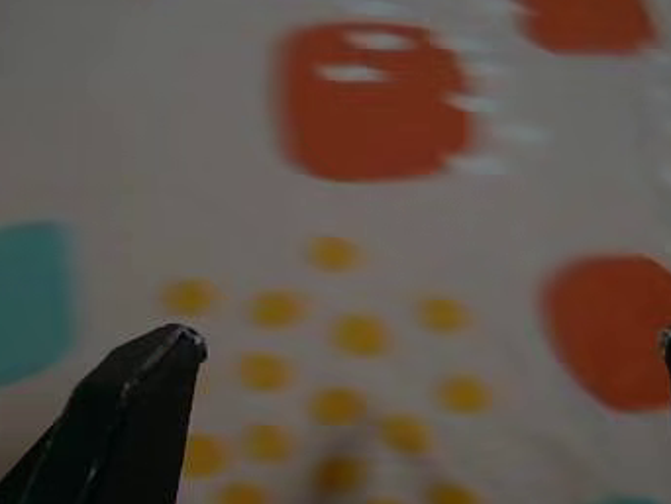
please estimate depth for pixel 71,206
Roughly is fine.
259 mm

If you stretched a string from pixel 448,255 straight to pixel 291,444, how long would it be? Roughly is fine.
77 mm

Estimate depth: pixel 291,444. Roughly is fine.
243 mm

